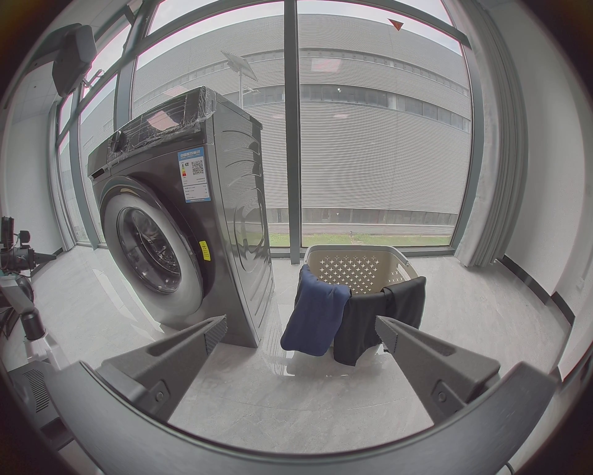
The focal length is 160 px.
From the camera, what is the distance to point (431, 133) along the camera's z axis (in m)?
0.813

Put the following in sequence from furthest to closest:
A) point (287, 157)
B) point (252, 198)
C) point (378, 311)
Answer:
1. point (287, 157)
2. point (252, 198)
3. point (378, 311)

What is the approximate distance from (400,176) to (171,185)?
1.264 metres

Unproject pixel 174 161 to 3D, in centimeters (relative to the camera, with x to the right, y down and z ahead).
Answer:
(-25.6, -15.9, 26.6)

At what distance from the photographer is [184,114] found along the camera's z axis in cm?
22.0

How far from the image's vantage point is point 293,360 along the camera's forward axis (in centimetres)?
53.1

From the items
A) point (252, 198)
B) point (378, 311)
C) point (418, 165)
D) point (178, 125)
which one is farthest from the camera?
point (418, 165)

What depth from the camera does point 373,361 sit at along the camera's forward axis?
1.617 feet

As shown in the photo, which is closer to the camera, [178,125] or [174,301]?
[178,125]

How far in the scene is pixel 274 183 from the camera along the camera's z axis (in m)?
1.025

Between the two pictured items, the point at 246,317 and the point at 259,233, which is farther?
the point at 259,233

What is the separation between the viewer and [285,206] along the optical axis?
1.093 metres

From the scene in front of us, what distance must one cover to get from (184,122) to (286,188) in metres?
0.828

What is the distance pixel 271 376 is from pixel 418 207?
1.412m

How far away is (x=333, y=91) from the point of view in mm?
770

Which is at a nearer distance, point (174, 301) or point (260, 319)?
point (174, 301)

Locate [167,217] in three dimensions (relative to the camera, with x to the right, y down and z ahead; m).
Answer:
(-0.268, -0.041, 0.277)

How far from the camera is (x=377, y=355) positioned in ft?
1.683

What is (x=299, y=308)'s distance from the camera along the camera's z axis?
0.444 meters

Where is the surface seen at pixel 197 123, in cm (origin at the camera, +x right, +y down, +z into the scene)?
(-18.3, -21.0, 22.7)

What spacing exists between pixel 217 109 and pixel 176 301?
55.5 cm

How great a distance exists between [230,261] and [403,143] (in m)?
1.234

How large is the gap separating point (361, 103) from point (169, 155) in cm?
109.2
